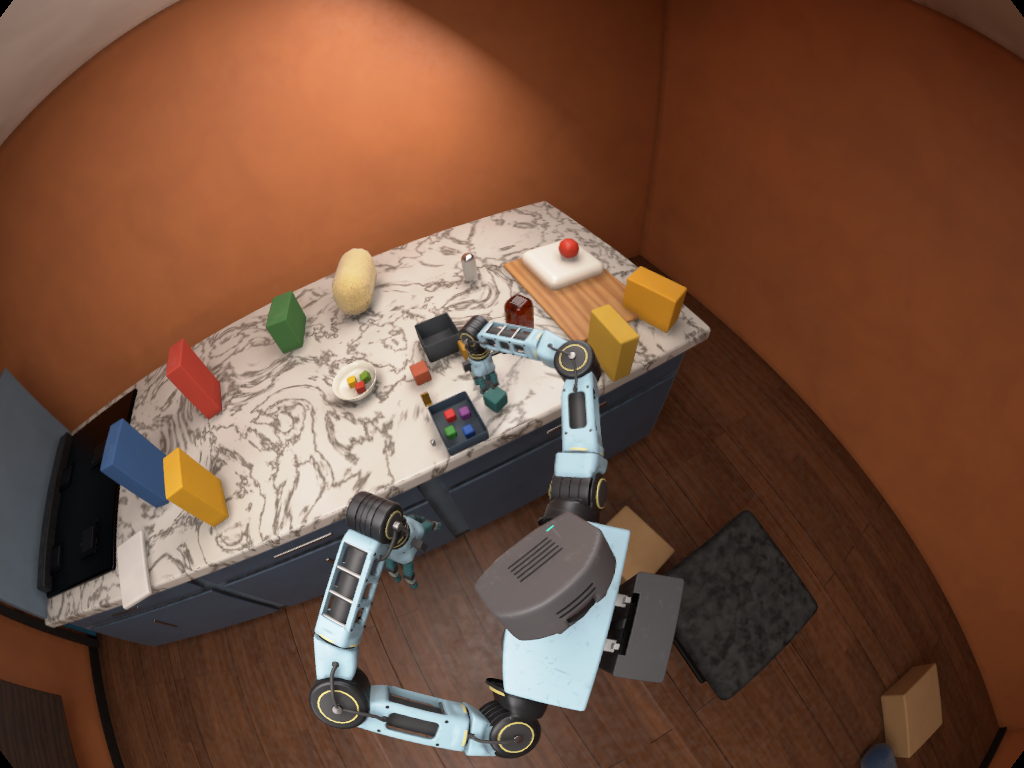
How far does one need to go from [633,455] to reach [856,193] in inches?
80.84

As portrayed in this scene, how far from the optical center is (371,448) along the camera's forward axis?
1.196 metres

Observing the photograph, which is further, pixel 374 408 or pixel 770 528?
pixel 770 528

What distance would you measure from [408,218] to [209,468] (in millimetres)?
1754

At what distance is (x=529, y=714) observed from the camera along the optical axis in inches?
17.12

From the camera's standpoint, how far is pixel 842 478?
182.1 centimetres

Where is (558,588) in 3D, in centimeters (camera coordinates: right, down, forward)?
(4.6, 20.2, 33.6)

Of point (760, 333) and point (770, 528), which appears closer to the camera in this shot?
point (770, 528)

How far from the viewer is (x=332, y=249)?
6.568 feet

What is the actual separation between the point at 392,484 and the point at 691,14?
125.68 inches

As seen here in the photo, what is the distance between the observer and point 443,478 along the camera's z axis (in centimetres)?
127.0

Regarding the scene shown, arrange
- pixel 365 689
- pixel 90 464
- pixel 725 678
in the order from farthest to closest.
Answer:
pixel 90 464 → pixel 725 678 → pixel 365 689

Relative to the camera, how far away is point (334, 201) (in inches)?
70.93

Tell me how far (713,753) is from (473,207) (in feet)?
11.249

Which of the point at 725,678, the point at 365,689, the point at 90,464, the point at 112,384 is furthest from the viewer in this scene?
the point at 112,384

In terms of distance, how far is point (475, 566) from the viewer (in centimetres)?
179.2

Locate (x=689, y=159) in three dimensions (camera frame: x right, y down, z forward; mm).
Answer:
(1323, -1674, 2272)

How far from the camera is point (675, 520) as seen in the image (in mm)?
1850

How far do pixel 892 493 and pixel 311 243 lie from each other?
4112mm

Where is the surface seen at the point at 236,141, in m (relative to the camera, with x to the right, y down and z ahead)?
(-1.377, -1.212, 1.266)

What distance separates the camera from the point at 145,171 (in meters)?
1.046

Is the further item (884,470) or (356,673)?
(884,470)

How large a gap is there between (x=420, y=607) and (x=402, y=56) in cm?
282.8
